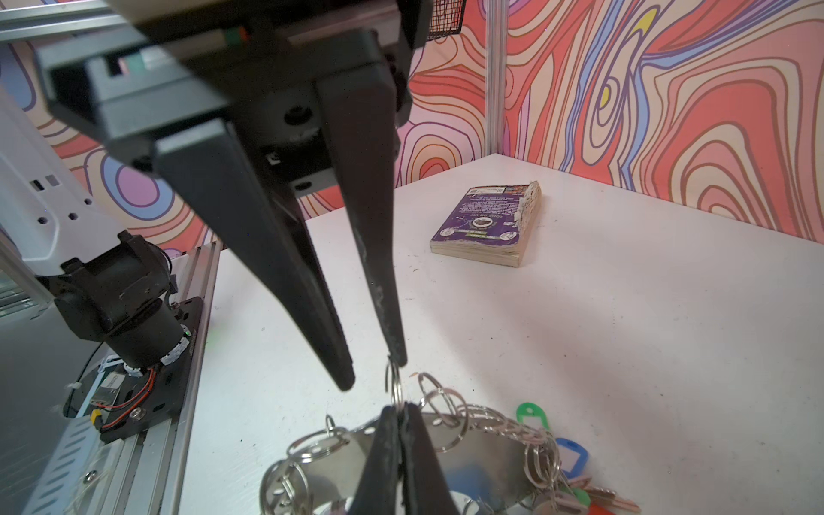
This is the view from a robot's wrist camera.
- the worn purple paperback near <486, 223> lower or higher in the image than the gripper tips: Higher.
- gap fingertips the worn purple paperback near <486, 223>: 15.3 inches.
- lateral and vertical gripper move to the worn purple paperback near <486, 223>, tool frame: 5.7 inches to the right, then 2.8 inches down.
